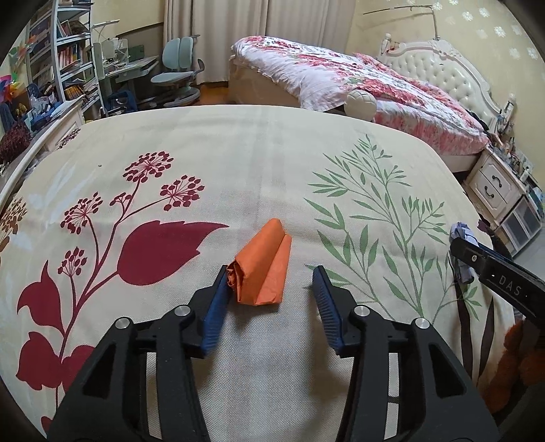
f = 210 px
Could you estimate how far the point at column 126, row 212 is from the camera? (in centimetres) It's roughly 14.6 cm from the lens.
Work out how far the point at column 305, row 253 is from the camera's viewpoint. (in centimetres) Roughly 13.9 cm from the viewpoint.
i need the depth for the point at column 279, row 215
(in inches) Close to 6.2 in.
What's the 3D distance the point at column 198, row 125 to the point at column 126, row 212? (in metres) I'd say 0.156 m.
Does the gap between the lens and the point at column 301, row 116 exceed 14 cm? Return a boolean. True
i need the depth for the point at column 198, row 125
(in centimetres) I'd say 24.5 cm.
